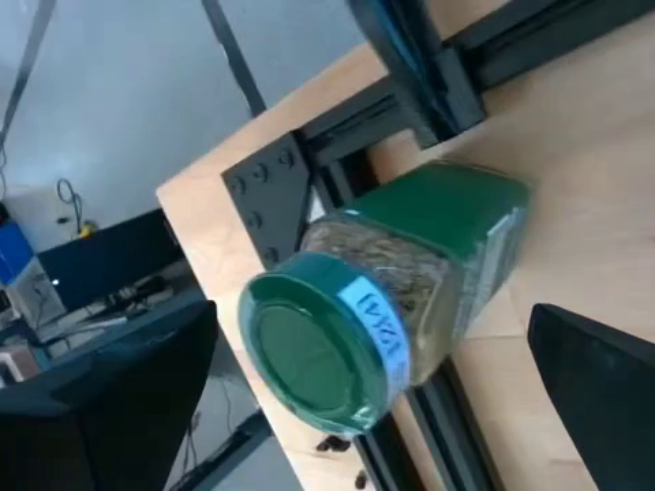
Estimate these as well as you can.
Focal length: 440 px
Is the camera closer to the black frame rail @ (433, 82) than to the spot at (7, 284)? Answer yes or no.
Yes
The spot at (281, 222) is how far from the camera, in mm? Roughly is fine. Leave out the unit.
218
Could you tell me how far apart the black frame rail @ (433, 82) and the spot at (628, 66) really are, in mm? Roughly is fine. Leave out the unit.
57
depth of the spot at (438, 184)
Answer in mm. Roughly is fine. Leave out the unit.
148
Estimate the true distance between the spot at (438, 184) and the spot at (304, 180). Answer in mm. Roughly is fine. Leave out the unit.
69
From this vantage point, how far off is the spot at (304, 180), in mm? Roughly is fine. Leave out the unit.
198
